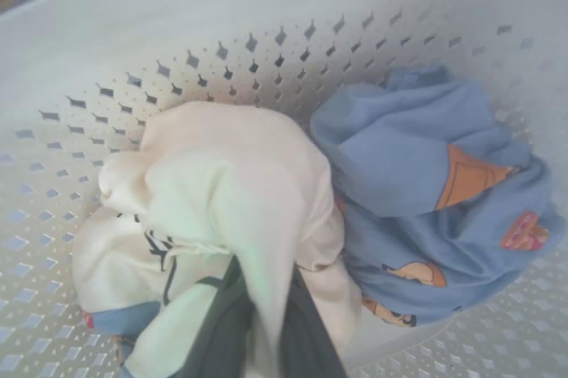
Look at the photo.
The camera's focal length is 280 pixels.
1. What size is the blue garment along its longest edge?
13.4 cm or so.
